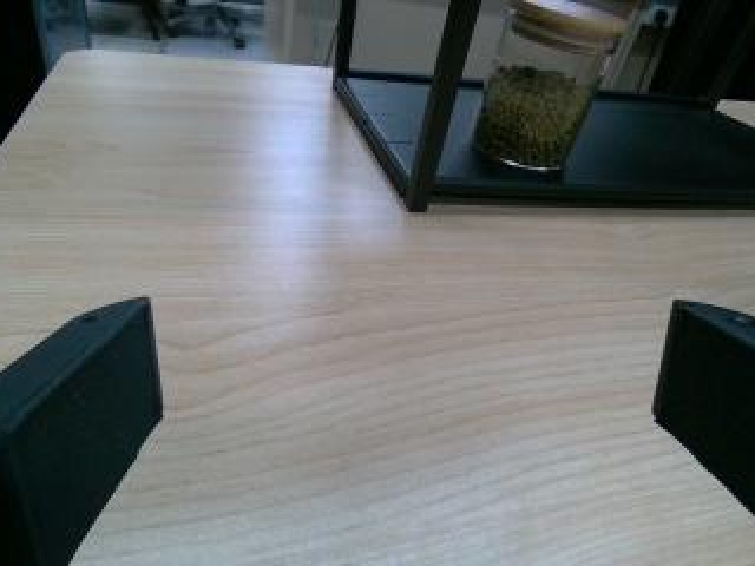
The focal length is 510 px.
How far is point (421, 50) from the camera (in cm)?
157.6
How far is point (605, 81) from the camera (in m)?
1.75
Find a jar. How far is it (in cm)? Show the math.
Location: (562, 36)
Edge pixels: (491, 66), (590, 99)
Size in pixels = √((590 - 491)² + (99 - 66)²) = 104 px
Real size ≈ 6.0 cm
Depth = focal length · real size / size in pixels = 510 · 6.0 / 104 = 29.4 cm
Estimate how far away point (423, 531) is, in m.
0.13
